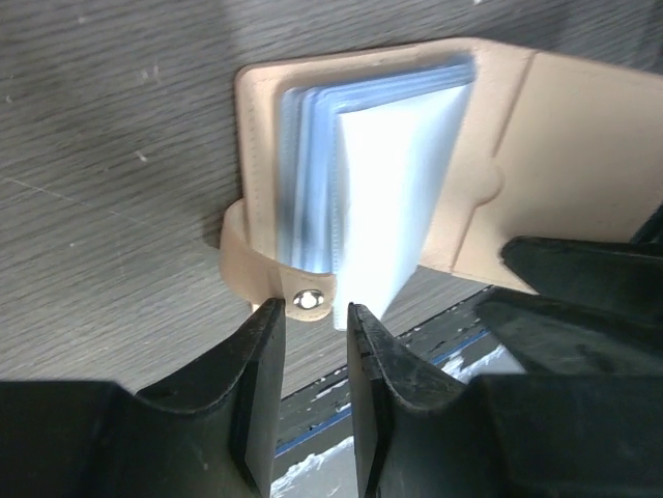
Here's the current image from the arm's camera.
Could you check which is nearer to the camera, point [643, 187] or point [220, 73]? point [220, 73]
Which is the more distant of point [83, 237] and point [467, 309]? point [467, 309]
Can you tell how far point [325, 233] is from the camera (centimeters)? 15.2
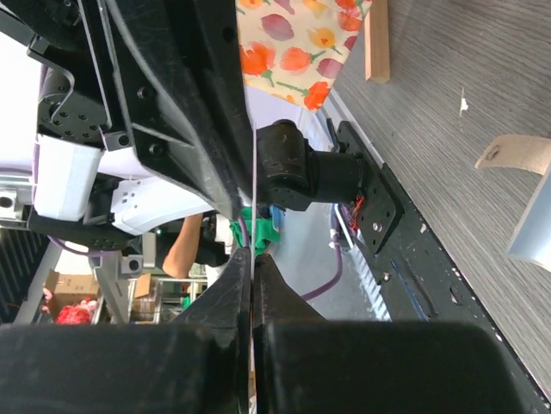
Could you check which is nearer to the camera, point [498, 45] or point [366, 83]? point [498, 45]
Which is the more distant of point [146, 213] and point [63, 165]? point [146, 213]
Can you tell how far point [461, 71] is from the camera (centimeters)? 31.0
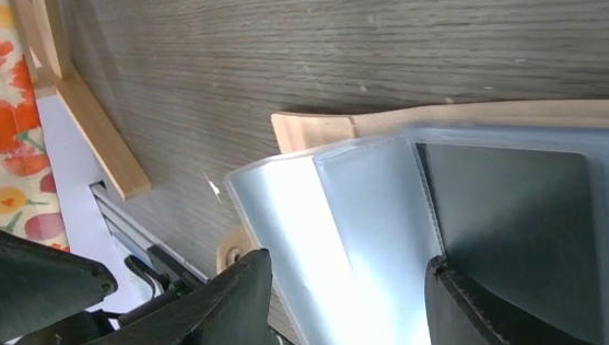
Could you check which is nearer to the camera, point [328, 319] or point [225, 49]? point [328, 319]
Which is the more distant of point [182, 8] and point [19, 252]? point [182, 8]
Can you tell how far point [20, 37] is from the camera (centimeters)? 31.8
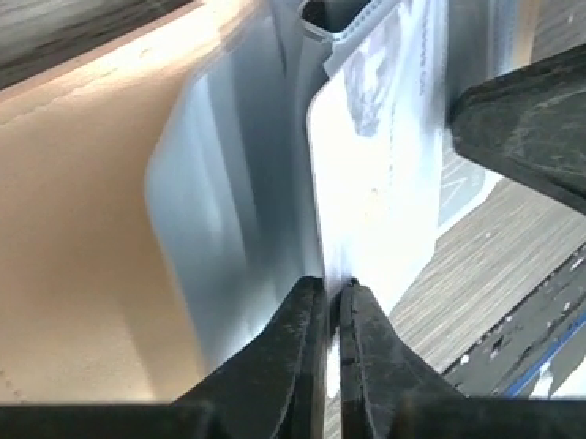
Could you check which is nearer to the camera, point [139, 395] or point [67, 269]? point [67, 269]
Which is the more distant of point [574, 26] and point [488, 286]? point [488, 286]
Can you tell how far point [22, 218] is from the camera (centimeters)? 11.2
